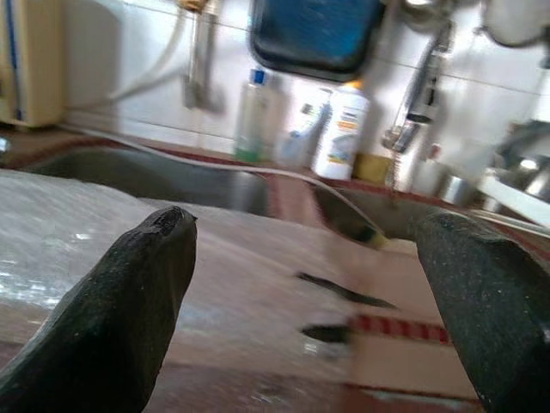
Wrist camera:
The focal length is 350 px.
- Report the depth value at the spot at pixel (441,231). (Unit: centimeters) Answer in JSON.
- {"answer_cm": 9.1}
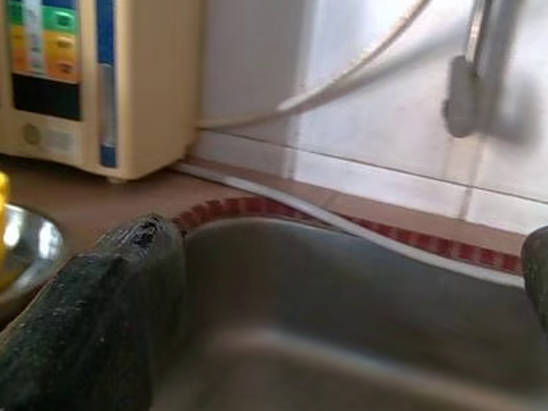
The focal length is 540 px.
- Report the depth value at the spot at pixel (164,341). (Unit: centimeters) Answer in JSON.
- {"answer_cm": 8.8}
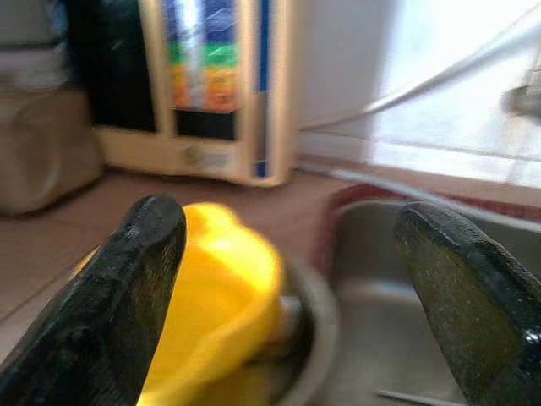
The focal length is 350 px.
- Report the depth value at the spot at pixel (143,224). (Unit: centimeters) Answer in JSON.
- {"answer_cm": 8.0}
